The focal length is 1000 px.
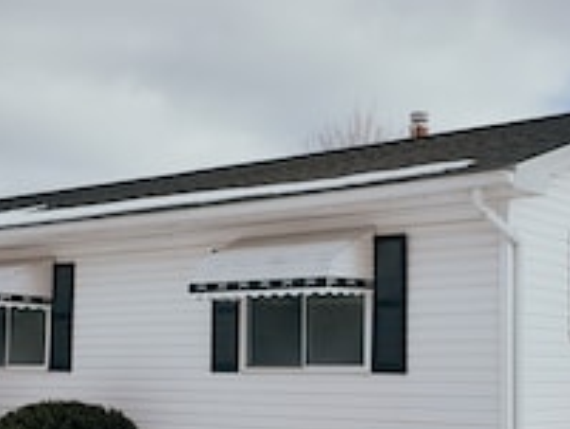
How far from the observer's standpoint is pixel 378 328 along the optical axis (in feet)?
29.7

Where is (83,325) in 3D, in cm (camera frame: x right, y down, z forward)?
(-228, 126, 1154)

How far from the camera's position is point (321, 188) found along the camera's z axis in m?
9.38

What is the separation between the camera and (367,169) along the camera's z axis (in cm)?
1051

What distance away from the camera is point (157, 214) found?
10451mm

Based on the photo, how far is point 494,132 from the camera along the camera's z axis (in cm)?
1185

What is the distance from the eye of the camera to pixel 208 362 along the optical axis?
10.3 meters

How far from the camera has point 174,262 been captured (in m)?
10.8

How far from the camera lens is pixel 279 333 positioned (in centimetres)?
980

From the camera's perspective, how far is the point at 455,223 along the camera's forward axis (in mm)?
8740

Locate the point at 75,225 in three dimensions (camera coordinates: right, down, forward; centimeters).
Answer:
(-226, 13, 1111)
